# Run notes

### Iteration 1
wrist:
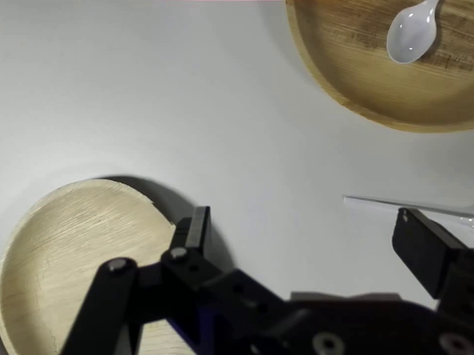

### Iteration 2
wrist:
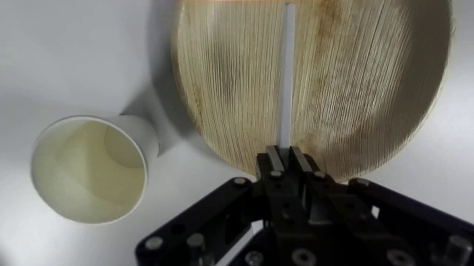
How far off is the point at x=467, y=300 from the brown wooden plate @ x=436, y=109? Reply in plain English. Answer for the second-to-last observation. That's roughly 9.4 inches.
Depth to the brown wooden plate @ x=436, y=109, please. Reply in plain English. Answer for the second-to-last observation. Close to 11.1 inches.
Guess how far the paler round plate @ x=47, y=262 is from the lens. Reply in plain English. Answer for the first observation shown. The depth is 15.0 inches.
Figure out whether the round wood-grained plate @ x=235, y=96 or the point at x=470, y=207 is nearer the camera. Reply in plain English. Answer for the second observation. Going with the round wood-grained plate @ x=235, y=96.
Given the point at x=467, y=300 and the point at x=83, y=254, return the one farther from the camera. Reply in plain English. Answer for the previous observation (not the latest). The point at x=83, y=254, it's more distant.
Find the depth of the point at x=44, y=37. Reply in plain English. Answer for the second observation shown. Estimated at 9.0 inches.
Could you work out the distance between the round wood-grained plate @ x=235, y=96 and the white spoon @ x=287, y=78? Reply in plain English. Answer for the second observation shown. Somewhere around 3.4 inches.
